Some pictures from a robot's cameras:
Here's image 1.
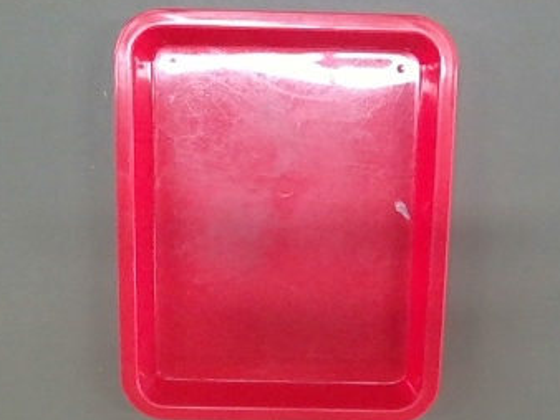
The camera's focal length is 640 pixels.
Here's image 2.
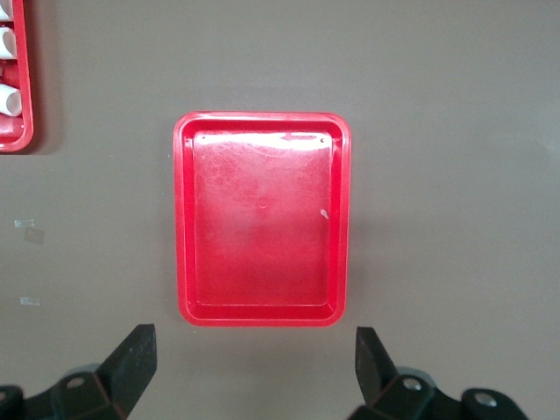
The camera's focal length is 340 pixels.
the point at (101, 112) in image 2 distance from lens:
53.1 centimeters.
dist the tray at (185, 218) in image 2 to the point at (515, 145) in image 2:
53.7 centimeters.
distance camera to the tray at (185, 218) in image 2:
52.6 centimeters.
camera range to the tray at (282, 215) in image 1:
54.2 centimeters.
